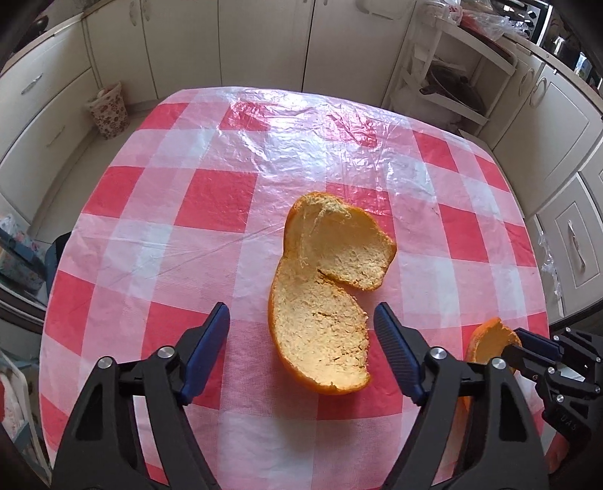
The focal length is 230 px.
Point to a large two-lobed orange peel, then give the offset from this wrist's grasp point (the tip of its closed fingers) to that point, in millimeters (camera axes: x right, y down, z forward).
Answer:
(324, 302), offset (13, -5, -13)

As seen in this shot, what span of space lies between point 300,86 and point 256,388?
1.078 metres

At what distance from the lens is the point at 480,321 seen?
138mm

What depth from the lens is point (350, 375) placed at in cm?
9.3

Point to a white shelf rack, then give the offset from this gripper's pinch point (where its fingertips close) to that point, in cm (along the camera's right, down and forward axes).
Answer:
(456, 106), offset (57.9, -54.6, 46.3)

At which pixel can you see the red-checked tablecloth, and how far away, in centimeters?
[189, 189], 16.2 centimeters

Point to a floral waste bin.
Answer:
(109, 111)

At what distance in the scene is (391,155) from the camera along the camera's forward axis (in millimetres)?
208

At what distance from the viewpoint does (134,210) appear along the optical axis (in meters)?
0.148

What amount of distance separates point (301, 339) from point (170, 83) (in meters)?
1.247

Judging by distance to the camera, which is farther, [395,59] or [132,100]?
[132,100]

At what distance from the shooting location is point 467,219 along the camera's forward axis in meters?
0.185

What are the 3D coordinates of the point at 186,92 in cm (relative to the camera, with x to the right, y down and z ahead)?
(-15.1, -20.4, 23.2)

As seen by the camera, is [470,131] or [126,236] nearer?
[126,236]

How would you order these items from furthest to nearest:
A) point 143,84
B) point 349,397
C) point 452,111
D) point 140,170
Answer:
1. point 143,84
2. point 452,111
3. point 140,170
4. point 349,397

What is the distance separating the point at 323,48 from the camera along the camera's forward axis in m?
0.674

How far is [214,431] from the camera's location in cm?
9.2

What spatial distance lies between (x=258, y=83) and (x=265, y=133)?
2.972 ft

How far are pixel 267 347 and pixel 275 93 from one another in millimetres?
271

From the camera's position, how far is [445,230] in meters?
0.174

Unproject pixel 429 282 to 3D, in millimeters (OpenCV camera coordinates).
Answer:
(94, 27, 149)
